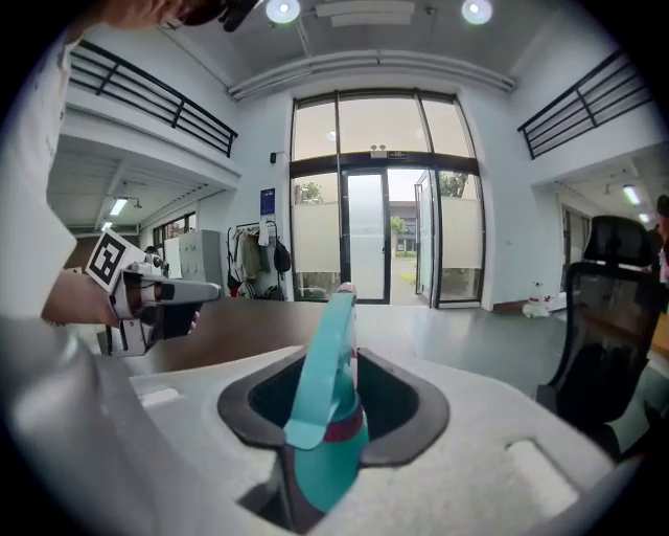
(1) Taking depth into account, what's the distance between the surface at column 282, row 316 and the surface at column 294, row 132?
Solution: About 339 centimeters.
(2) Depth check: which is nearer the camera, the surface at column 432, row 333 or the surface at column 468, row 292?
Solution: The surface at column 432, row 333.
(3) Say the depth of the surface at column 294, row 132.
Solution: About 240 centimeters.
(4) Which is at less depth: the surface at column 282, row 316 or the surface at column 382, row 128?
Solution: The surface at column 282, row 316.
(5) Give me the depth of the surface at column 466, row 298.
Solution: About 234 centimeters.
